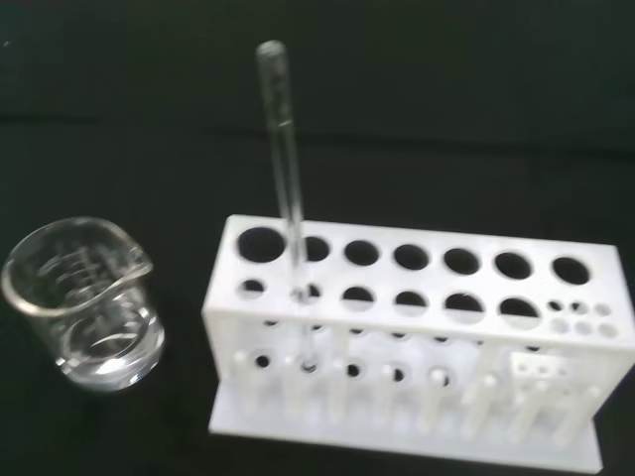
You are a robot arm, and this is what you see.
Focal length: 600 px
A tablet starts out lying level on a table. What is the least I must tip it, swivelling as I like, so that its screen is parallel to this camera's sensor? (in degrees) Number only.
41
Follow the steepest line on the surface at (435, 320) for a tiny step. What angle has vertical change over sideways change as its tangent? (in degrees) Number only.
5
